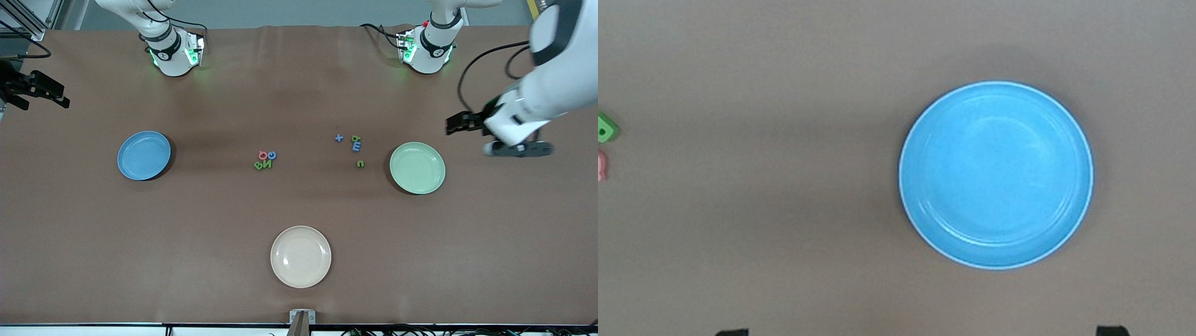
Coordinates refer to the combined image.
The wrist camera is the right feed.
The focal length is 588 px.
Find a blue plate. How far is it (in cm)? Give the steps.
Position in the image: (995, 175)
Edges: (898, 176), (1094, 176)
Span in the image = 1094 - 898 = 196 px
Real span ~ 20.2 cm
Distance from the camera = focal length * real span / span in the image = 588 * 20.2 / 196 = 60.6 cm
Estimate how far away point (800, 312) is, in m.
0.660
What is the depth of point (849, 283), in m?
0.651
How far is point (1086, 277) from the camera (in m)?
0.638
